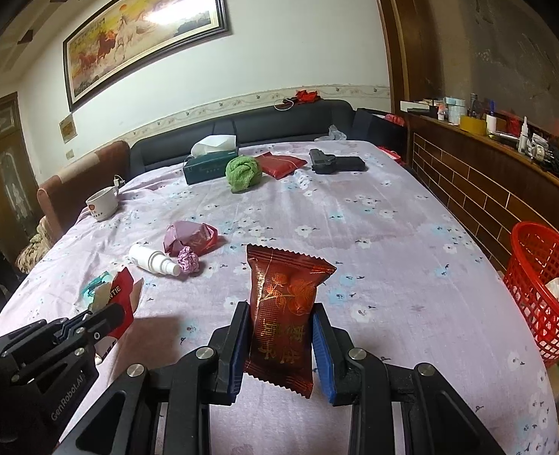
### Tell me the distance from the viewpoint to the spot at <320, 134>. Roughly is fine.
143 cm

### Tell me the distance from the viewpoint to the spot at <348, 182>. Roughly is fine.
43 cm

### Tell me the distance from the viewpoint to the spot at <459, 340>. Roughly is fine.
13 cm

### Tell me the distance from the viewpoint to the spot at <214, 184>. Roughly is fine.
52 cm

